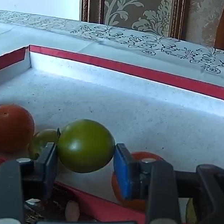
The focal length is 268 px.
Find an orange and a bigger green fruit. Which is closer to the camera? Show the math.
Orange: at (10, 127), depth ≈ 21.1 cm
Bigger green fruit: at (86, 145), depth ≈ 13.5 cm
Compare the depths: 13.5 < 21.1
Closer to the camera: bigger green fruit
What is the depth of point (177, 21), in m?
1.012
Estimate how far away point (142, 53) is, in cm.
46.1
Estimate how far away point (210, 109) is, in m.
0.283
